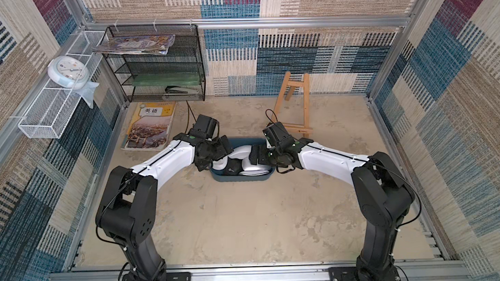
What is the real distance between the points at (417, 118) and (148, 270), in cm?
101.0
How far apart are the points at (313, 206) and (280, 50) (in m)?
0.626
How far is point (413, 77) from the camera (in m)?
0.980
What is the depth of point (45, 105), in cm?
72.1
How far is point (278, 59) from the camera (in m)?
1.113
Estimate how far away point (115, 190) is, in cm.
48.7
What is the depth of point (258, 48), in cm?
106.7
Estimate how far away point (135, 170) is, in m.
0.515
